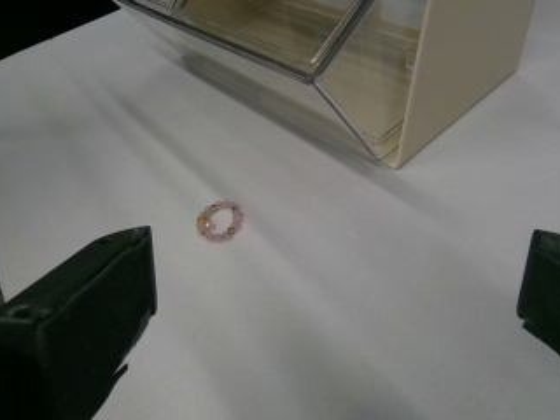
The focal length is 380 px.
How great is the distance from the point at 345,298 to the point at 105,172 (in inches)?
7.80

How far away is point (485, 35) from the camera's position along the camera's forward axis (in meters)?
0.205

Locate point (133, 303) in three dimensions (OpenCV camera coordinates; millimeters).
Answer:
(-27, 17, 72)

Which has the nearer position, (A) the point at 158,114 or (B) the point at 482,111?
(B) the point at 482,111

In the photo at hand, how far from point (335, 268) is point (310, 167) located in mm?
75

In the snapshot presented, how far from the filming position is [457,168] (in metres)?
0.208

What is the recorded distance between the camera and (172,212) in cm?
23.4

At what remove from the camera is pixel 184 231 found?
222mm

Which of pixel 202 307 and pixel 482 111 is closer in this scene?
pixel 202 307

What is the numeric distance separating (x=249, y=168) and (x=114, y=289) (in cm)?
18.3

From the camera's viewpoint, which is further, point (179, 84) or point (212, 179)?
point (179, 84)

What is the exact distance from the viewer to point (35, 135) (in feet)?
1.092

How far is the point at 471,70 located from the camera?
214 mm

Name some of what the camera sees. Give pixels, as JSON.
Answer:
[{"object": "bead ring", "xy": [217, 219]}]

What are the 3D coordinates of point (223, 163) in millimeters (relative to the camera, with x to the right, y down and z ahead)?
(-37, -31, 255)

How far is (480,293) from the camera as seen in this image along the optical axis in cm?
16.0

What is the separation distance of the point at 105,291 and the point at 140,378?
0.410 ft

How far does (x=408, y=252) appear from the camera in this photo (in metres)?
0.181
